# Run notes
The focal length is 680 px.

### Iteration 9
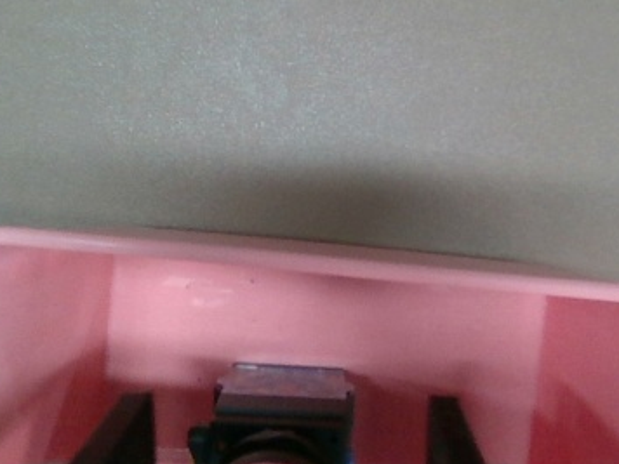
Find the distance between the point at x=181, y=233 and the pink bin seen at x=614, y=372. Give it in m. Approx. 0.115m

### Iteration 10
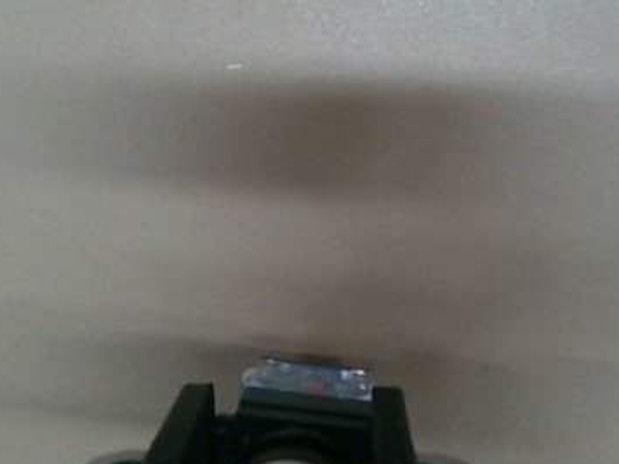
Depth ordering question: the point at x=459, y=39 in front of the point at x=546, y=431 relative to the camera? Yes
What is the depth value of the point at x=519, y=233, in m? Approx. 0.185m

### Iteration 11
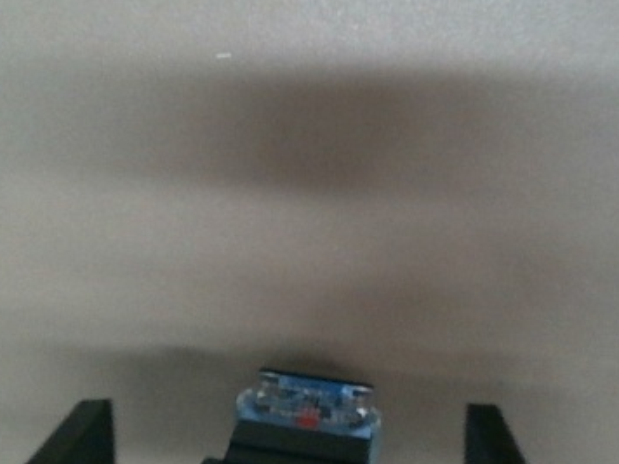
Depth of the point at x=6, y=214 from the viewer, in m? Approx. 0.185m
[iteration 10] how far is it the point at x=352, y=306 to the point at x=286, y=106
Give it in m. Approx. 0.060m
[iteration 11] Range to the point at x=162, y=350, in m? Approx. 0.191m
